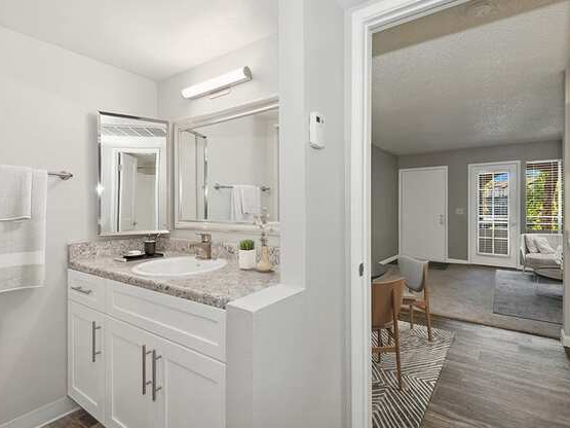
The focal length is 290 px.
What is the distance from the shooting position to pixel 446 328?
284 cm

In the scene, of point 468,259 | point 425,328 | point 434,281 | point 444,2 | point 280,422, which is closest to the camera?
point 280,422

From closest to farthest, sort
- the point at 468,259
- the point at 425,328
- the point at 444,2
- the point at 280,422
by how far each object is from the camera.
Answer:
the point at 280,422 → the point at 444,2 → the point at 425,328 → the point at 468,259

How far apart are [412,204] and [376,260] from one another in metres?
1.86

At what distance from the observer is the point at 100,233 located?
6.49 feet

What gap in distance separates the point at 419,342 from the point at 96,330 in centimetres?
247

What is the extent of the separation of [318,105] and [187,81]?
1.44 meters

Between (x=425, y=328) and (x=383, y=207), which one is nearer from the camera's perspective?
(x=425, y=328)

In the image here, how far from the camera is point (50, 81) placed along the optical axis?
70.9 inches

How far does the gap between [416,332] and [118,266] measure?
259cm

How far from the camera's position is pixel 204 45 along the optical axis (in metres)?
1.84

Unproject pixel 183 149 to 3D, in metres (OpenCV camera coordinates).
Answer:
(-0.75, -0.48, 2.20)

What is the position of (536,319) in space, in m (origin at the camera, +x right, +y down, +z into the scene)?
(2.64, 1.10, 3.00)

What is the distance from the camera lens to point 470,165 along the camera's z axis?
5.83m

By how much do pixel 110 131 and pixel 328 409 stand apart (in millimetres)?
2073

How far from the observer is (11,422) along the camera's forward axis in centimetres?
165

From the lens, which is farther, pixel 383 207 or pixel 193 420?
pixel 383 207

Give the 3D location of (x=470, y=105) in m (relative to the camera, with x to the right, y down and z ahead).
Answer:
(2.20, -1.28, 3.40)

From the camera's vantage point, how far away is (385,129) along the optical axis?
4.41 m

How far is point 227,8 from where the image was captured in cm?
149

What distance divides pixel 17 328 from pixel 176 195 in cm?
117

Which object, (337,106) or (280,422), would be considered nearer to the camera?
(280,422)

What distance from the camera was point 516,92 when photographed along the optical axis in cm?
299
